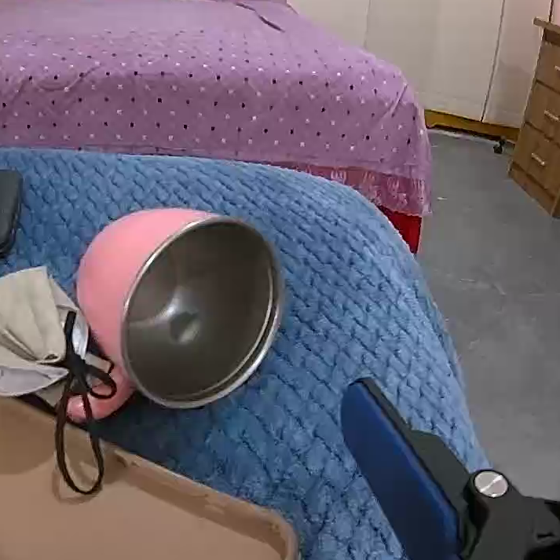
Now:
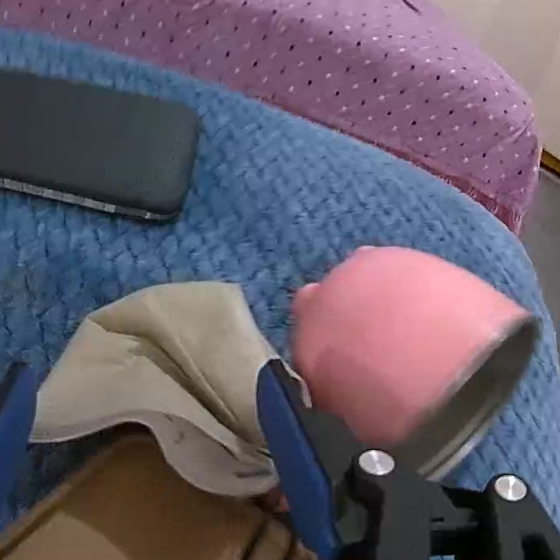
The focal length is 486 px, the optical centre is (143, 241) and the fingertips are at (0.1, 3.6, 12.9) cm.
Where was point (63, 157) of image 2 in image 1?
out of view
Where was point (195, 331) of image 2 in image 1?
[5, 305]
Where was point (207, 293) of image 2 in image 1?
[19, 279]
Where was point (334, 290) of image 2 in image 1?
[87, 255]
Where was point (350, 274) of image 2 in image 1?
[95, 241]
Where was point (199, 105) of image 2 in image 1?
[28, 168]
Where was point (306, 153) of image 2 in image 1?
[115, 179]
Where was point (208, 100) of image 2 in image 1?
[36, 163]
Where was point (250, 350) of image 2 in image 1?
[44, 306]
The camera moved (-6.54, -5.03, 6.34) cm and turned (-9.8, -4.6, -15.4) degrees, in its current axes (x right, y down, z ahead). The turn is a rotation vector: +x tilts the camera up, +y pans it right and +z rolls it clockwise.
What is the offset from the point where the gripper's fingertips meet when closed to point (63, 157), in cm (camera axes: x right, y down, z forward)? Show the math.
In image 1: out of view, so can't triangulate
Estimated depth ≈ 22.0 cm
Right of the camera = (x - centre x) × depth / focal length = (63 - 143) × 22.0 / 486 = -3.6 cm
Down from the camera = (y - centre y) × depth / focal length = (157 - 241) × 22.0 / 486 = -3.8 cm
Offset = (right, down, depth) - fingertips = (-3.6, -3.8, 22.0) - (0.1, 3.6, 12.9) = (-3.7, -7.4, 9.1) cm
Would closing now pinch that exact spot? no
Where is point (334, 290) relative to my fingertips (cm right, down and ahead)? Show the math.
In image 1: (87, 255)
Lens distortion: large, but it mostly cancels out here
Without the rotation = (87, 255) rotated by (9.8, 4.6, 15.4) degrees = (135, 162)
Shift in x = 135 - 334 = -199 px
Pixels from centre = 135 - 143 = -8 px
Depth = (focal length × move right - pixels from centre × move ahead) / shift = (486 × (-6.54) - (-8) × 6.34) / (-199) = (-3178.44 - (-50.72)) / (-199) = -3127.72 / (-199) = 15.7 cm
Right of the camera ≈ 6.6 cm
Down from the camera ≈ 1.7 cm
Offset = (right, down, depth) - fingertips = (6.6, 1.7, 15.7) - (0.1, 3.6, 12.9) = (6.5, -1.9, 2.8) cm
Would closing now pinch that exact spot? no
